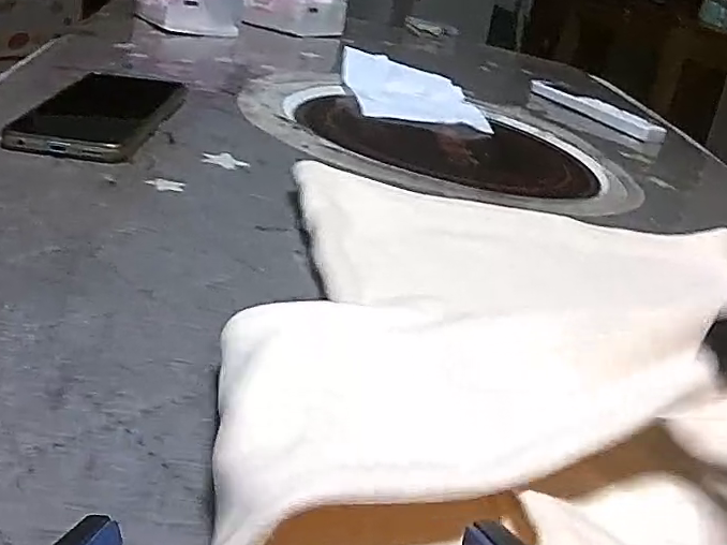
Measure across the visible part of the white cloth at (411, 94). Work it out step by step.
True size ≈ 12.8 cm
Endpoints: (341, 78), (480, 110)
Size in the image = √((480 − 341)² + (110 − 78)²) = 143 px
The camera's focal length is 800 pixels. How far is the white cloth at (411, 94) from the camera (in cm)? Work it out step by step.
Distance from the camera = focal length × true size / size in the image = 800 × 12.8 / 143 = 71.6 cm
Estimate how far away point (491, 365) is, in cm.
22.4
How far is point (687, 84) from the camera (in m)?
2.88
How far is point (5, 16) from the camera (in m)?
3.12
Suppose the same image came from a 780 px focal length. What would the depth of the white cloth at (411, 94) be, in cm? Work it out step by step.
Distance from the camera = focal length × true size / size in the image = 780 × 12.8 / 143 = 69.8 cm
